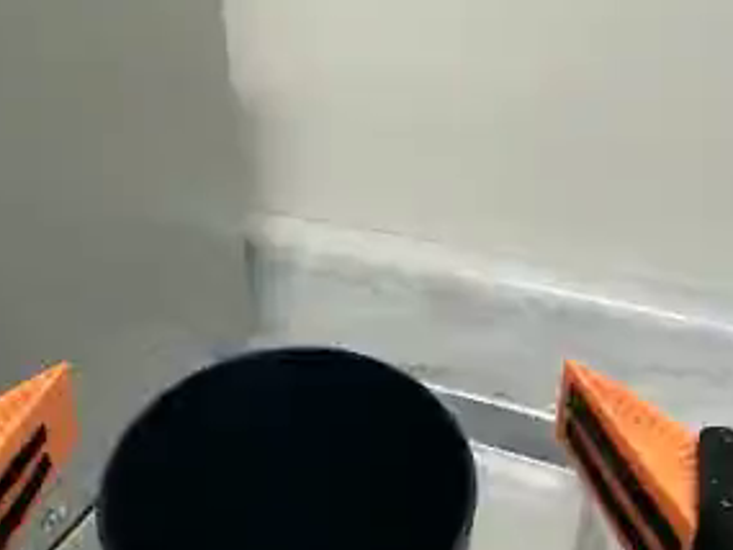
Please determine how far apart the spot at pixel (x=99, y=8) and the spot at pixel (x=137, y=266) are.
1) 7.5 cm
2) 11.4 cm
2
Estimate depth: the spot at pixel (x=137, y=266).
1) 14.3 cm
2) 28.1 cm
3) 55.5 cm
4) 109.3 cm
2
depth of the spot at pixel (x=335, y=283)
1) 105.3 cm
2) 41.9 cm
3) 66.4 cm
4) 167.1 cm
2
Does the spot at pixel (x=250, y=304) appear deeper in the image than the spot at pixel (x=19, y=224)?
1) Yes
2) No
1
Guess how far the spot at pixel (x=338, y=253) is from the lens.
1) 41.1 cm
2) 118.9 cm
3) 70.0 cm
1
What depth would a depth sensor at the camera report for the spot at pixel (x=631, y=134)?
1) 33.7 cm
2) 281.3 cm
3) 138.7 cm
4) 68.4 cm
1
